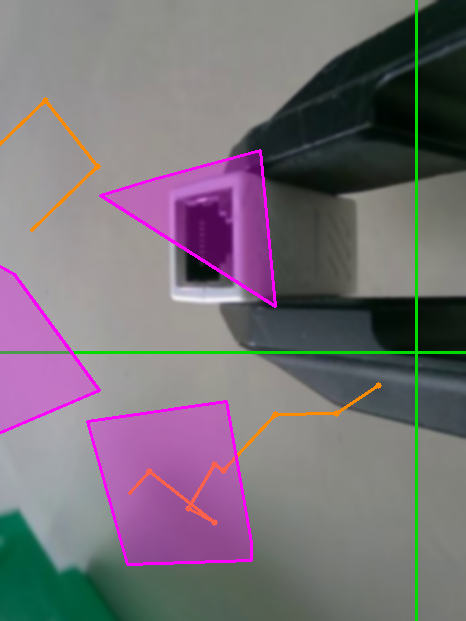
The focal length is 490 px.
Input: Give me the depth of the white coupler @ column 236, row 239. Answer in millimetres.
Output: 76
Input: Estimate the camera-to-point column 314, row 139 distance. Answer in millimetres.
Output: 66
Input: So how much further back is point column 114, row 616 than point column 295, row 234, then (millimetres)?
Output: 94
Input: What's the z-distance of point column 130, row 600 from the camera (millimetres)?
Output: 170
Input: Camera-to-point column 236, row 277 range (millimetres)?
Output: 75
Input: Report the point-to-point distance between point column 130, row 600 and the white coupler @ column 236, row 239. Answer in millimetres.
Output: 152
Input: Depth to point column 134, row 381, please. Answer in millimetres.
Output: 170
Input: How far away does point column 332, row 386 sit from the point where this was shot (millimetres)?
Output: 67
